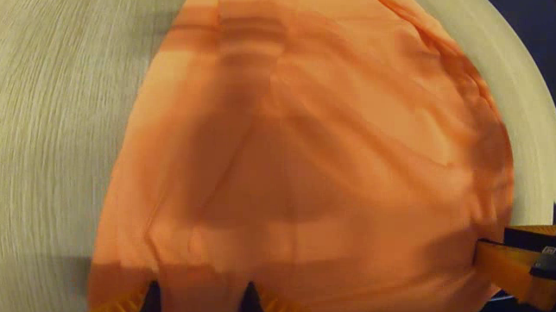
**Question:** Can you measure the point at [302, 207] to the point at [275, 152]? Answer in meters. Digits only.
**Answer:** 0.036

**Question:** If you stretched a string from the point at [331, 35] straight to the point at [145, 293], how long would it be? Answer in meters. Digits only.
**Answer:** 0.219

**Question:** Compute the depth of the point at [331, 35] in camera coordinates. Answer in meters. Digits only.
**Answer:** 0.186

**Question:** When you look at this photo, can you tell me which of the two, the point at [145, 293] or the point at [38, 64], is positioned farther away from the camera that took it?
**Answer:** point at [38, 64]

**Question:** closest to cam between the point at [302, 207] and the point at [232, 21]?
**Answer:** point at [302, 207]

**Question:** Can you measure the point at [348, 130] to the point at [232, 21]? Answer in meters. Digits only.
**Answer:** 0.112

